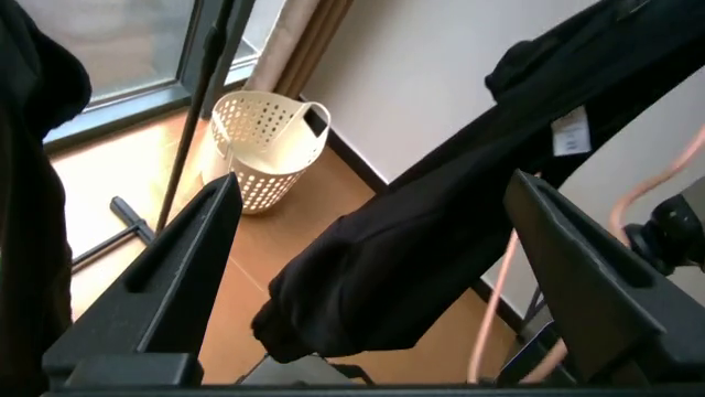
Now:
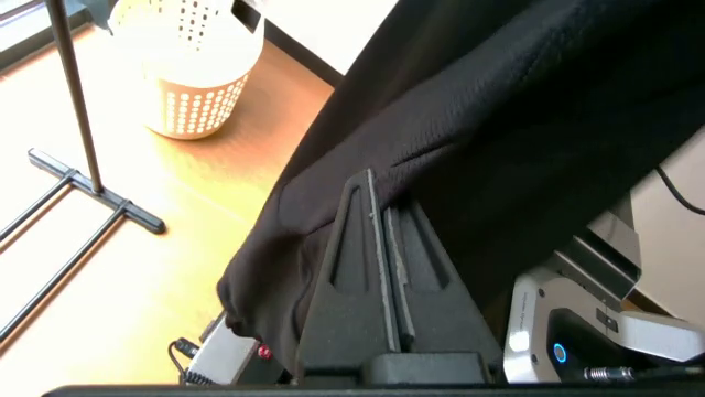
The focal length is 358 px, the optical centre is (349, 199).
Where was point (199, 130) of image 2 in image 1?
[252, 207]
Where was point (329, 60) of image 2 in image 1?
[374, 167]
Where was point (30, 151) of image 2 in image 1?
[114, 198]
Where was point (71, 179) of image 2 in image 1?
[137, 228]
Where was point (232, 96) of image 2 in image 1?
[289, 184]
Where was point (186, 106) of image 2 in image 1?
[249, 185]
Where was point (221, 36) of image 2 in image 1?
[290, 134]
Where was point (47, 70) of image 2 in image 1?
[147, 139]
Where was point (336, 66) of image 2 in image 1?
[379, 173]
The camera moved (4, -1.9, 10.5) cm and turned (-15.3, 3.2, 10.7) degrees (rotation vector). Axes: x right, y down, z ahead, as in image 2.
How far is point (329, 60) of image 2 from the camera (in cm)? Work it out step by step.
Match in image 1: (374, 167)
Lens distortion: small
With the camera's turn undone = (374, 167) rotated by (15.3, -3.2, -10.7) degrees = (339, 64)
Shift in x = 339 − 329 = 10 px
Pixels from centre = 339 − 349 = -10 px
Depth = (focal length × move right − pixels from centre × move ahead) ÷ shift = (358 × 4 − (-10) × 10.5) ÷ 10 = (1432 − (-105)) ÷ 10 = 1537 ÷ 10 = 153.7 cm
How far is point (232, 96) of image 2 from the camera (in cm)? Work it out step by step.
Match in image 1: (289, 184)
Lens distortion: small
With the camera's turn undone = (289, 184) rotated by (15.3, -3.2, -10.7) degrees = (254, 99)
Shift in x = 254 − 232 = 22 px
Pixels from centre = 254 − 349 = -95 px
Depth = (focal length × move right − pixels from centre × move ahead) ÷ shift = (358 × 4 − (-95) × 10.5) ÷ 22 = (1432 − (-997.5)) ÷ 22 = 2429.5 ÷ 22 = 110.4 cm
